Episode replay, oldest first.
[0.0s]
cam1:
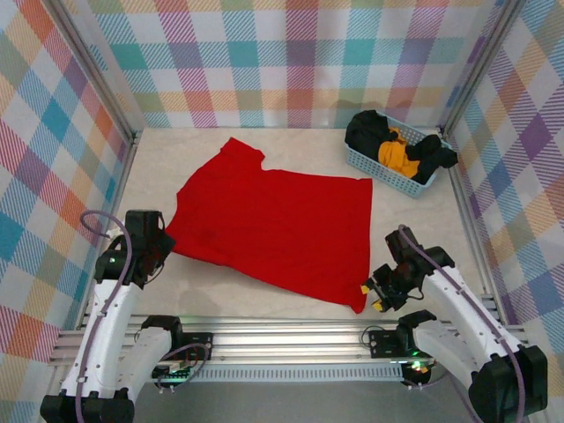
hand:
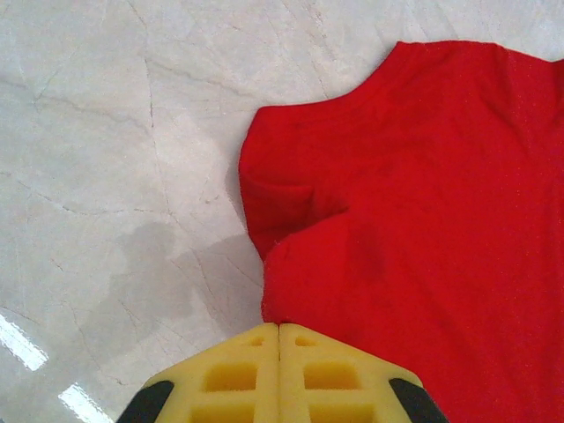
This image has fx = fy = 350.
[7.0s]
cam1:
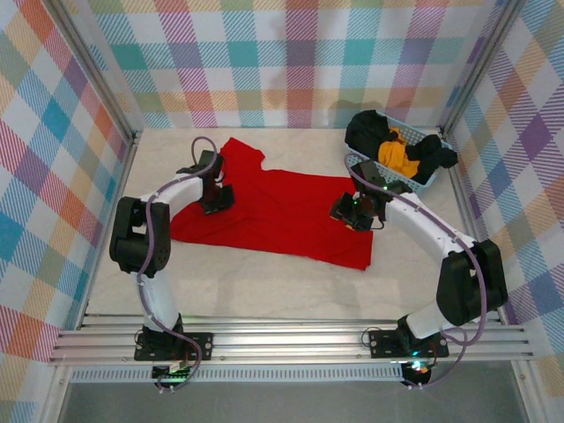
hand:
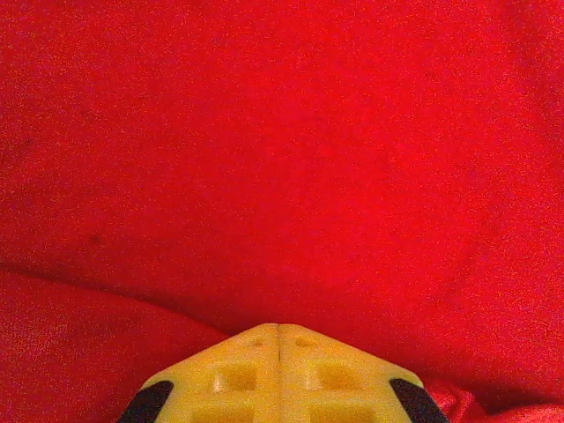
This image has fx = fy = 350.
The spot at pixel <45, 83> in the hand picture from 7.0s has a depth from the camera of 8.9 cm.
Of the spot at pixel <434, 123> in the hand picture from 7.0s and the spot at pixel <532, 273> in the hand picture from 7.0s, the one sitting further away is the spot at pixel <532, 273> in the hand picture from 7.0s.
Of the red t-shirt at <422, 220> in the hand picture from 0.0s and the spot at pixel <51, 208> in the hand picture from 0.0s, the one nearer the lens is the spot at pixel <51, 208> in the hand picture from 0.0s.
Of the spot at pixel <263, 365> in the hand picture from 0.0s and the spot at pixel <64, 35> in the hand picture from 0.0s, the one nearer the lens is the spot at pixel <263, 365> in the hand picture from 0.0s.
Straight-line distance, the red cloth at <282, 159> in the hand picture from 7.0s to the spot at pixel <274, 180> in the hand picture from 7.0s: 0.7 cm.
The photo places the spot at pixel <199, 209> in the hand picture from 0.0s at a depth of 24.3 cm.
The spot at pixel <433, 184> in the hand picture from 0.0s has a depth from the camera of 31.5 cm.
